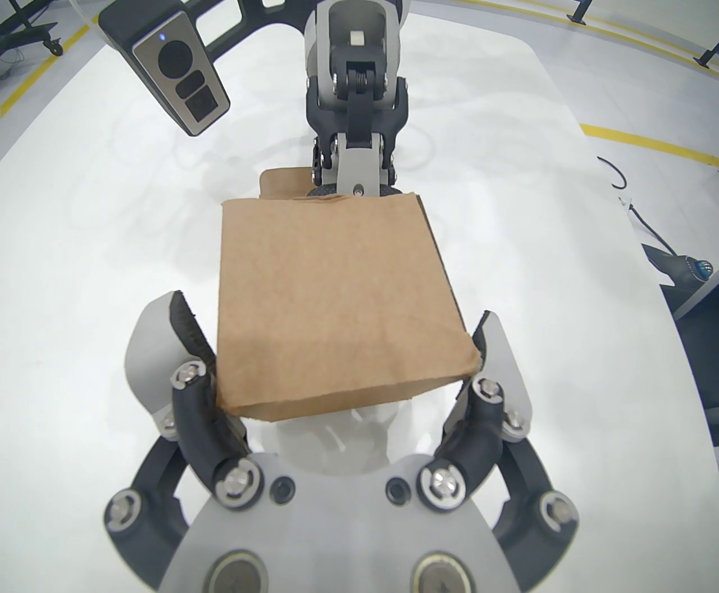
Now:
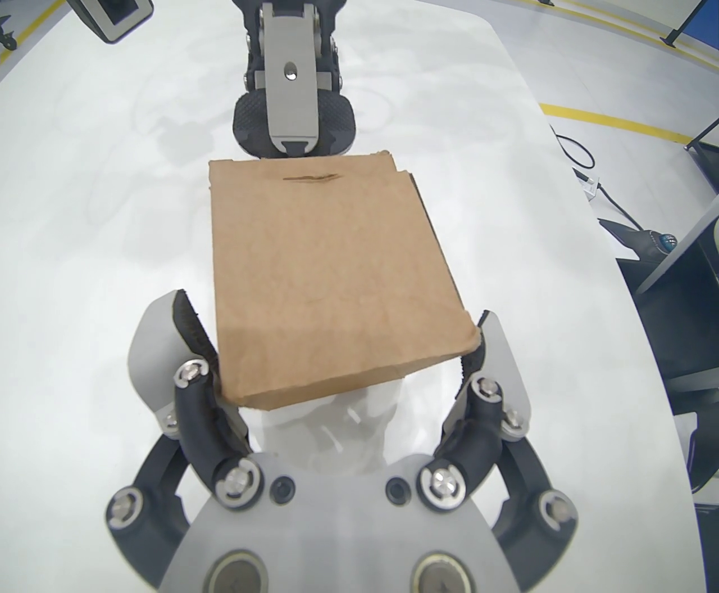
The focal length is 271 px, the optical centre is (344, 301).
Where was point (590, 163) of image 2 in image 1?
[621, 183]
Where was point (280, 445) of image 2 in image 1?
[326, 451]
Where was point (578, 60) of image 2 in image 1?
[611, 79]
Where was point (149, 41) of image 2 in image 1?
hidden
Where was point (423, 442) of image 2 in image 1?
hidden
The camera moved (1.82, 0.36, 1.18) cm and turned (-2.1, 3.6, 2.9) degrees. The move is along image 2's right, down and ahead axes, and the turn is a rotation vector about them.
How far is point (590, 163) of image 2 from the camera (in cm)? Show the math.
In image 1: (621, 183)
Lens distortion: too large to triangulate
Depth ≈ 119.7 cm
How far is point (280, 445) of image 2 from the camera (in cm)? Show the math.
In image 1: (326, 451)
Lens distortion: small
With the camera's turn undone = (326, 451) rotated by (2.1, -3.6, -2.9) degrees = (317, 440)
Disparity in x = 317 - 280 = 37 px
Pixels from centre = 317 - 344 = -27 px
Depth = (focal length × move right - pixels from centre × move ahead) / disparity = (271 × 1.82 - (-27) × 1.18) / 37 = (493.22 - (-31.86)) / 37 = 525.08 / 37 = 14.2 cm
